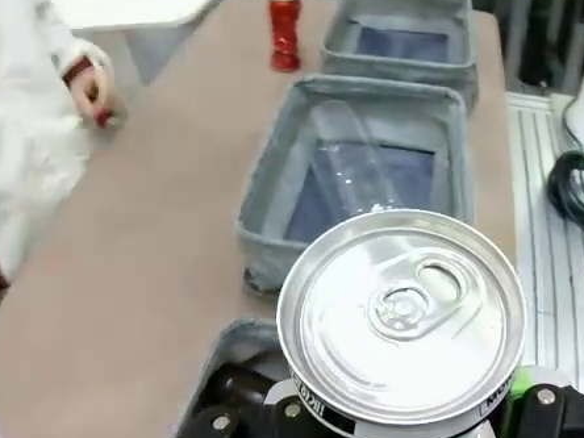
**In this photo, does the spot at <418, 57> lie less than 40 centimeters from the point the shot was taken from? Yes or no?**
No.

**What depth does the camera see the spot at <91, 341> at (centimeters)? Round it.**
48

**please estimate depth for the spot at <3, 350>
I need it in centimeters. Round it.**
48

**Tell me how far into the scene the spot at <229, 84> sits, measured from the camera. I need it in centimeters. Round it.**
77

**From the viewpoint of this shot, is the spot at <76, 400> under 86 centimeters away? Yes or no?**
Yes.

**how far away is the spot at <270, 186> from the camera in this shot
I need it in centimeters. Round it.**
53

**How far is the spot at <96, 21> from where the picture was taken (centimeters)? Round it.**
106

